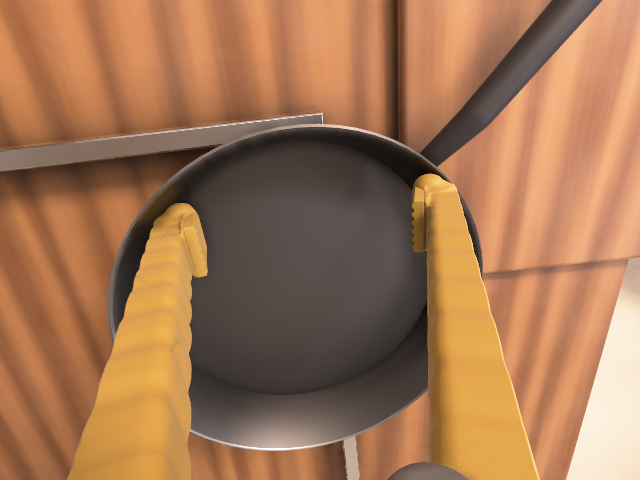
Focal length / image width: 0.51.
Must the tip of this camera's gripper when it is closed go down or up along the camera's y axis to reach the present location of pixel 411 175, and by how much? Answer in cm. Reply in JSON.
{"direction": "up", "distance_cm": 3.0}

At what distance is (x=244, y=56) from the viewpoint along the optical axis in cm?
24.7

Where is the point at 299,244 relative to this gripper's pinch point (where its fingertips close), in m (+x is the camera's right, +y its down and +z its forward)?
(-0.007, 0.020, 0.031)

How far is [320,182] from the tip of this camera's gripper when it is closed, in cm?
3.2

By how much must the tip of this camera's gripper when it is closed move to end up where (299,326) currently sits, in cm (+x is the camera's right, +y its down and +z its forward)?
(-0.9, 9.1, 6.0)

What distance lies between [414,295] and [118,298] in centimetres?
23.1

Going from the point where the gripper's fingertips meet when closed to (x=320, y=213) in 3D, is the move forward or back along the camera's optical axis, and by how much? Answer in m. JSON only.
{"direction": "forward", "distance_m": 0.025}

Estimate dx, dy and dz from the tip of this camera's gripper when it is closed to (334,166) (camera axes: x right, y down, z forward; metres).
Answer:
(0.020, -0.037, 0.013)

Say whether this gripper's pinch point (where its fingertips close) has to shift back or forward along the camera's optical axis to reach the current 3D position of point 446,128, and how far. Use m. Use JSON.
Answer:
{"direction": "back", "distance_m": 0.026}

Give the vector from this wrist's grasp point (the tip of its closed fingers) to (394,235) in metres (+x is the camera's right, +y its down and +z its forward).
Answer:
(0.070, 0.012, 0.045)

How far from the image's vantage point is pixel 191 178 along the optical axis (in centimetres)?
20.7

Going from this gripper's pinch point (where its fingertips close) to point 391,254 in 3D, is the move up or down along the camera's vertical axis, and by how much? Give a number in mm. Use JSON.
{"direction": "down", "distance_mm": 28}

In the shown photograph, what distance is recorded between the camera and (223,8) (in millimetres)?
235

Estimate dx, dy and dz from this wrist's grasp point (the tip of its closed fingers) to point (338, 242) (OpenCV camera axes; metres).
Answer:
(0.024, 0.018, 0.037)

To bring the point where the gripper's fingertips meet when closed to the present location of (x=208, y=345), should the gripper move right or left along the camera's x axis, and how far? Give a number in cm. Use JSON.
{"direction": "left", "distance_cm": 8.4}

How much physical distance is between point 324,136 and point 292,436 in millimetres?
247

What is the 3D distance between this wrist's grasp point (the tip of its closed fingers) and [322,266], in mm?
58

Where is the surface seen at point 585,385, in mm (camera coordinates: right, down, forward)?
(305, 167, 390)

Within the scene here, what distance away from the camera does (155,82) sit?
25.2 centimetres
